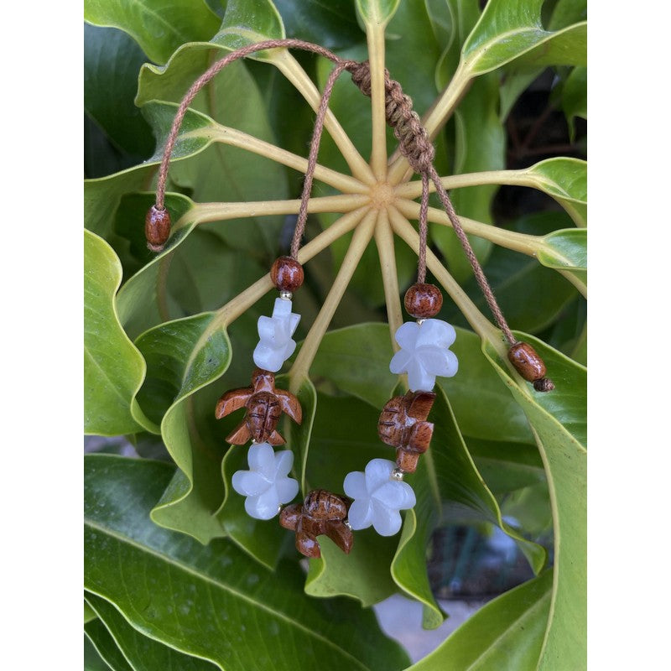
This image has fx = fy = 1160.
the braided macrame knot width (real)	6 millimetres
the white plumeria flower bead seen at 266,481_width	16 millimetres
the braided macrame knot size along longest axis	26 millimetres
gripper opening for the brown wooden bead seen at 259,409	17 millimetres
